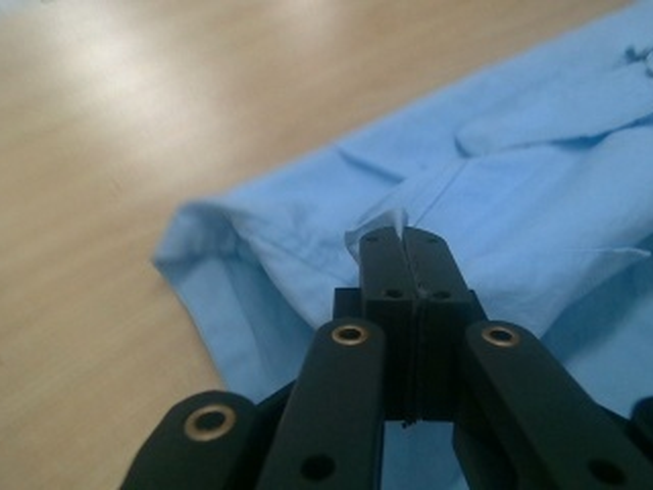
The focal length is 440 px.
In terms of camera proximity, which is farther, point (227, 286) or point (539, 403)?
point (227, 286)

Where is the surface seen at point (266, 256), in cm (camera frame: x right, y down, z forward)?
(-2.1, 0.4, 16.2)

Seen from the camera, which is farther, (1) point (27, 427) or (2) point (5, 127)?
(2) point (5, 127)

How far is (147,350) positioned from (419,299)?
0.12 meters

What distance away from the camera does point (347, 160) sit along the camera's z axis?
20.5 centimetres

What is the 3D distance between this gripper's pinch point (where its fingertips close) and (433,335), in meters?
0.03

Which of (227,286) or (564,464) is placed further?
(227,286)

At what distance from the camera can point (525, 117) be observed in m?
0.20

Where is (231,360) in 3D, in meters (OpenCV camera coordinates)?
(-0.033, 0.040, 0.158)

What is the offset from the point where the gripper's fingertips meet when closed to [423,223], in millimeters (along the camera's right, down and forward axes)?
(21, -16, 61)

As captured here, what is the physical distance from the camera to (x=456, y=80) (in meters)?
0.25

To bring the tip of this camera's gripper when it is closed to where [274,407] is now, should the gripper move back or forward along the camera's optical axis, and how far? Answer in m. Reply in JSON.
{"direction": "back", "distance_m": 0.045}

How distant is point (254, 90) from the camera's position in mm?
263

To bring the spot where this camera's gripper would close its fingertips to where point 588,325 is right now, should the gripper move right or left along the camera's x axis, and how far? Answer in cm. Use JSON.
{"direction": "right", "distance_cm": 7.8}

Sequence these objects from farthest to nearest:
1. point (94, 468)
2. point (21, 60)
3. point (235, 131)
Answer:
point (21, 60), point (235, 131), point (94, 468)

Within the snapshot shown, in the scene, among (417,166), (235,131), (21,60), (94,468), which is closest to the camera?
(94,468)

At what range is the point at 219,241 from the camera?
0.18 meters

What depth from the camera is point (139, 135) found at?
24.6 centimetres

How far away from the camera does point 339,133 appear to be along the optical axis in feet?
0.76

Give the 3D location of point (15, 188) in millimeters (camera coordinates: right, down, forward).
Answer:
(-152, -28, 228)

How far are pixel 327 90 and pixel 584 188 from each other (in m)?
0.15

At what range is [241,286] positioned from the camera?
0.583 feet

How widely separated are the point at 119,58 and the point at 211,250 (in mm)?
187

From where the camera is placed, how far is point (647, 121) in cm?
19.0

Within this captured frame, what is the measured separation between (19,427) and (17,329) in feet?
0.13

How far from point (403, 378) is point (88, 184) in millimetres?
202
